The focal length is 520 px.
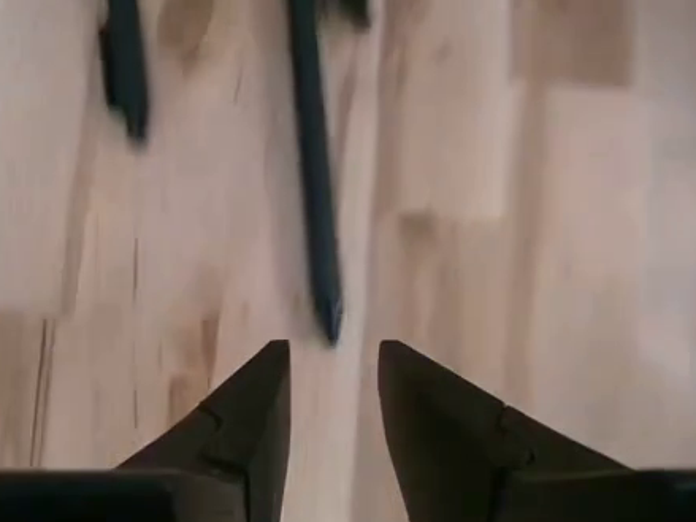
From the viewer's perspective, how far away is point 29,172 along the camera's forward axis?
0.149 meters

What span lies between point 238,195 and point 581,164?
4.41 inches

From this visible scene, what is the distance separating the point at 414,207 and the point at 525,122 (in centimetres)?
4.8

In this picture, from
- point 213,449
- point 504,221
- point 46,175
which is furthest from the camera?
point 504,221

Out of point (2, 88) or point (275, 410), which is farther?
point (2, 88)

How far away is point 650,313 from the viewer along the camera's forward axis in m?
0.173

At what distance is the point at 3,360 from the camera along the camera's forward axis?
0.456ft

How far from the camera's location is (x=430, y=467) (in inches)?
3.08

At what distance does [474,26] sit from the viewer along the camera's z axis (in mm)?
180

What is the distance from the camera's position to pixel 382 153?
0.168m

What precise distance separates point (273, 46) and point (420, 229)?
76 millimetres

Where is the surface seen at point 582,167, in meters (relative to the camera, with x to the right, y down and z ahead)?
(0.076, -0.030, 0.178)

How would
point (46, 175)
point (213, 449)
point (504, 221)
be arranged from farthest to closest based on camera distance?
point (504, 221) > point (46, 175) > point (213, 449)

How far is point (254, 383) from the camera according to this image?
0.267 feet

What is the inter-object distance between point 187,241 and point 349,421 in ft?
0.237

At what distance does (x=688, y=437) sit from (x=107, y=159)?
7.83 inches

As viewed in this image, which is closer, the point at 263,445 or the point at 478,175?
the point at 263,445

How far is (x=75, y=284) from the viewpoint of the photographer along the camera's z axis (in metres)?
0.146

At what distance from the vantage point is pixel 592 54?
0.608 feet

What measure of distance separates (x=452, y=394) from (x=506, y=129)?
12.0 cm

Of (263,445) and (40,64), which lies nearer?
(263,445)

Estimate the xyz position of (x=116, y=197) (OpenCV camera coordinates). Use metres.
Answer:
(-0.071, -0.020, 0.152)

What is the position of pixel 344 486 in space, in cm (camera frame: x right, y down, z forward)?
(-0.1, 6.6, 14.9)
